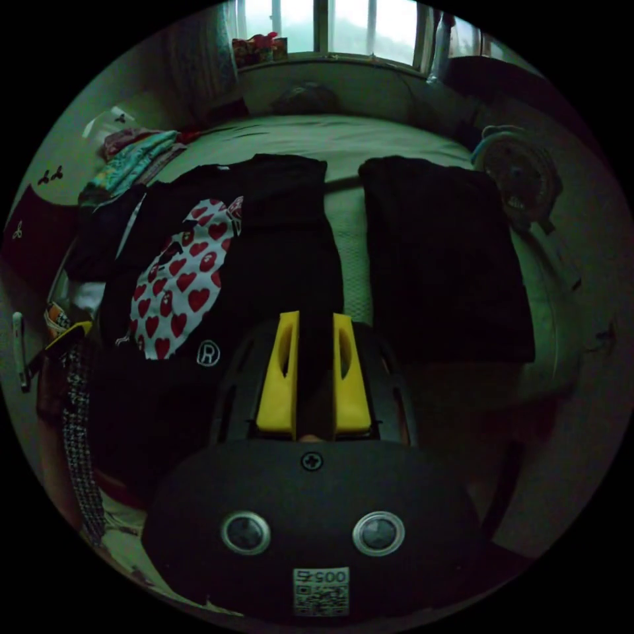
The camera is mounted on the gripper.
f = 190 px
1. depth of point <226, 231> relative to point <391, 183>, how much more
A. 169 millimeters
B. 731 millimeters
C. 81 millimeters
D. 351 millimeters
C. 81 millimeters
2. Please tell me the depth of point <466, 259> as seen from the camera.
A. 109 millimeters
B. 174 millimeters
B. 174 millimeters
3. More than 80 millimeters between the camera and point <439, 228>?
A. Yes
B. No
A. Yes
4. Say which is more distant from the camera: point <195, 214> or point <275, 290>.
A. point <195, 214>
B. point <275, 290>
A. point <195, 214>
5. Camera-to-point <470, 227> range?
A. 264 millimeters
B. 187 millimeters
B. 187 millimeters
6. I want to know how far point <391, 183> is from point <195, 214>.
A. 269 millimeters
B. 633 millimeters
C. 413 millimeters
C. 413 millimeters
